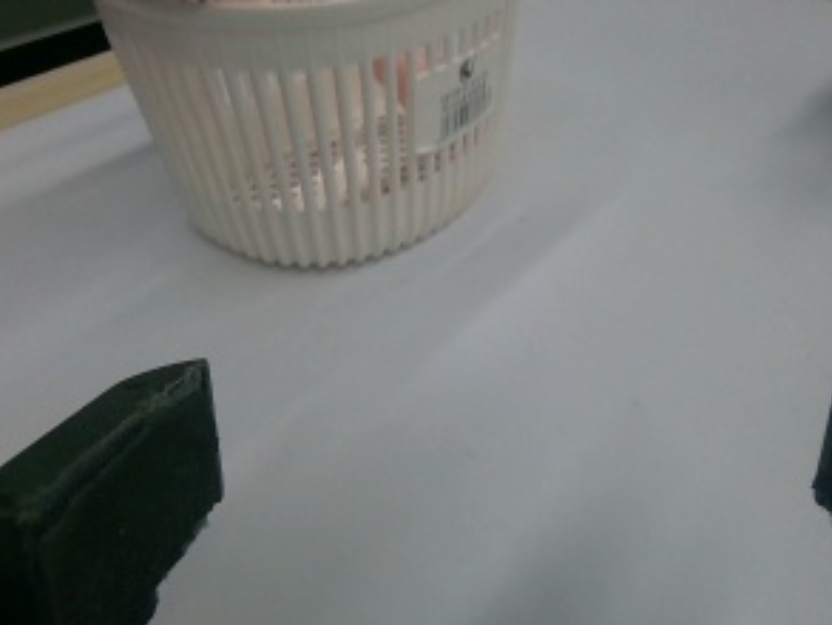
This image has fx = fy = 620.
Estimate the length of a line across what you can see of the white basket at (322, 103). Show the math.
Actual span ≈ 12.9 cm
Edges: (151, 133), (495, 133)
Span in pixels = 495 - 151 = 344 px
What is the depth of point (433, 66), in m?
0.201
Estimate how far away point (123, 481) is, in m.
0.066
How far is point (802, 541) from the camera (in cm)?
17.9
